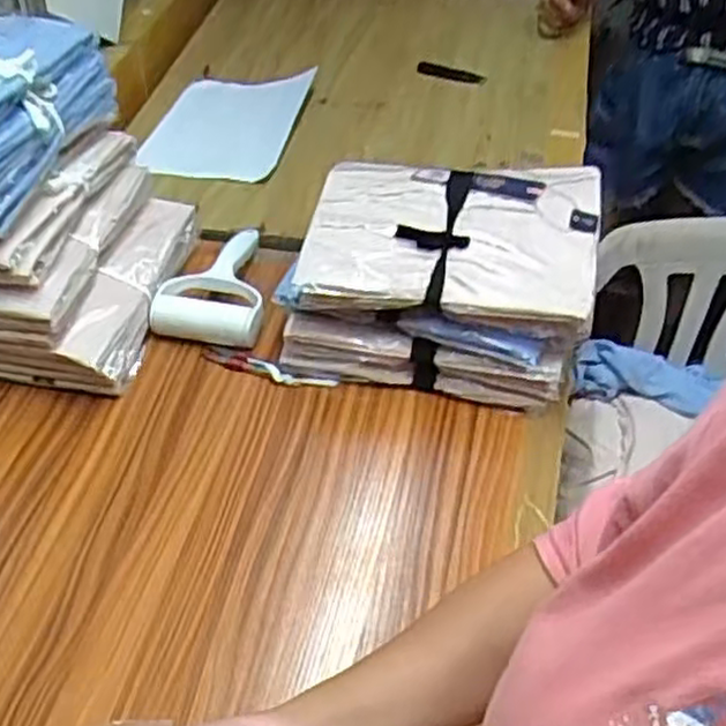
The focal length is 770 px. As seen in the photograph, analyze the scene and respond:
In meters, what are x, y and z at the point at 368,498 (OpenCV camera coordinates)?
(0.003, 0.124, 0.700)

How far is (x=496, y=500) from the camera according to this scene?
2.314ft

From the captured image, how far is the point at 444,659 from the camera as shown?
0.420 meters

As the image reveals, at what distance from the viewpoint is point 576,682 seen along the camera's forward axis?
0.924 feet

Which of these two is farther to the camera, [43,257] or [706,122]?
[706,122]

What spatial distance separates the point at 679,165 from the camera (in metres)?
1.495

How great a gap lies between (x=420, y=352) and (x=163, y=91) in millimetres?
782

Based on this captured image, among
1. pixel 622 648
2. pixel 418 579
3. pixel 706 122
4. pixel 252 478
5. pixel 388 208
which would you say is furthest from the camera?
pixel 706 122

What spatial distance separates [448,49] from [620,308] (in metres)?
0.468

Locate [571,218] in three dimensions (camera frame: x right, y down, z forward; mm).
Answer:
(180, -122, 781)

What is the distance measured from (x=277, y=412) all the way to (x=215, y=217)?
1.268 feet

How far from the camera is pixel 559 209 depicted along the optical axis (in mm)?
791

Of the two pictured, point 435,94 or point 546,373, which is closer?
point 546,373

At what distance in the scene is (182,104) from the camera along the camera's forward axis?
1173 mm

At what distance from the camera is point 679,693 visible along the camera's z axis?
0.245 m

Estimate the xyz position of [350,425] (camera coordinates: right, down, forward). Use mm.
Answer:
(-16, 65, 770)

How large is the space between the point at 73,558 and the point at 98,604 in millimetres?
55

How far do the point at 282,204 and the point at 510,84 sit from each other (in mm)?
385

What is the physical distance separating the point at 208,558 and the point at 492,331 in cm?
32.1

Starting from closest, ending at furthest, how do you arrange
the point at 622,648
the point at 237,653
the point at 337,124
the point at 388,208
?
the point at 622,648 → the point at 237,653 → the point at 388,208 → the point at 337,124

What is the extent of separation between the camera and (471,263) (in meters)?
0.743

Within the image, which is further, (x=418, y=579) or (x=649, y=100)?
(x=649, y=100)

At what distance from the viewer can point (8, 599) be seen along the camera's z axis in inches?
23.08
